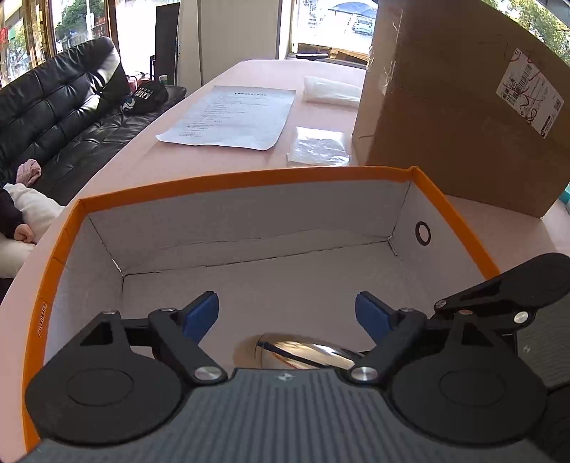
Next, the distance between the big cardboard carton at (463,107) and the orange-rimmed box at (249,178). In cm, please. Answer in a sentence.
Between the big cardboard carton at (463,107) and the orange-rimmed box at (249,178), the distance is 27.7 cm.

How far off is pixel (236,140) from pixel (144,51), in cm? Answer in a sentence.
The distance separating pixel (144,51) and pixel (236,140) is roughly 225.9 cm.

Tell me the distance between pixel (463,108) and pixel (397,289). In cm, please. Tell me briefly.
Straight-line distance, pixel (463,108) to pixel (397,289): 23.8 cm.

Which of pixel (177,176) and the orange-rimmed box at (249,178) is at the front, depth-wise? Answer in a sentence.
Of the orange-rimmed box at (249,178) and pixel (177,176), the one nearer the lens is the orange-rimmed box at (249,178).

Could you estimate how far the big cardboard carton at (463,107) is from the camera, in cm? Answer in a sentence.
Seen from the camera, the big cardboard carton at (463,107) lies at a depth of 24.9 cm.

